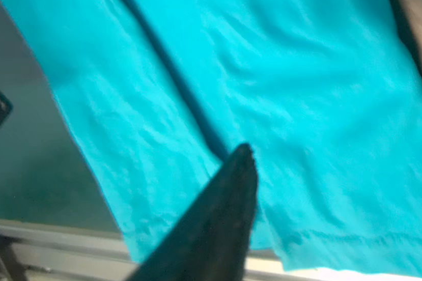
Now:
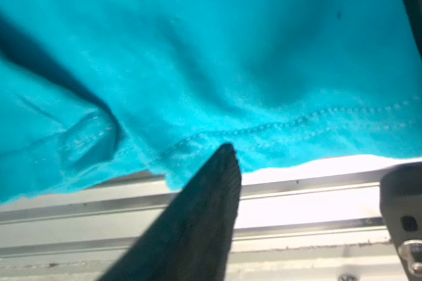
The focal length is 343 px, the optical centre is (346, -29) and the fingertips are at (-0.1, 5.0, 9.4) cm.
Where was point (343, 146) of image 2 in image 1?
[409, 268]
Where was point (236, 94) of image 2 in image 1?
[337, 209]
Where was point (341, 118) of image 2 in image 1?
[408, 245]
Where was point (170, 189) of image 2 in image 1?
[285, 270]
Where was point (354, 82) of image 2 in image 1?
[418, 221]
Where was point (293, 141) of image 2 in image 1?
[372, 254]
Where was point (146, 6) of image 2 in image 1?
[292, 140]
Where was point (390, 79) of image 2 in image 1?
out of view
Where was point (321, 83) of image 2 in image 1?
[395, 216]
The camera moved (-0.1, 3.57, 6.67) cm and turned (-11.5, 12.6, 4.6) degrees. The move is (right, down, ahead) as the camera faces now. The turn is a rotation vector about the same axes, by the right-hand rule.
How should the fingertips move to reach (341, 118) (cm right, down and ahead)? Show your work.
In image 1: (408, 245)
Lens distortion: small, but non-square pixels can throw off triangulation
Depth: about 10.7 cm
Right of the camera: about -0.2 cm
Down from the camera: about 4.3 cm
From the fingertips = (right, down, depth) - fingertips = (-0.2, 4.3, 10.7) - (-0.1, 5.0, 9.4) = (-0.1, -0.7, 1.3) cm
Would closing now pinch that exact spot? maybe
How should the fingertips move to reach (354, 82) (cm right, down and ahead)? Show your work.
In image 1: (418, 221)
Lens distortion: small, but non-square pixels can throw off triangulation
Depth: about 10.1 cm
Right of the camera: about 0.2 cm
Down from the camera: about 3.1 cm
From the fingertips = (right, down, depth) - fingertips = (0.2, 3.1, 10.1) - (-0.1, 5.0, 9.4) = (0.3, -1.9, 0.7) cm
Would closing now pinch that exact spot? maybe
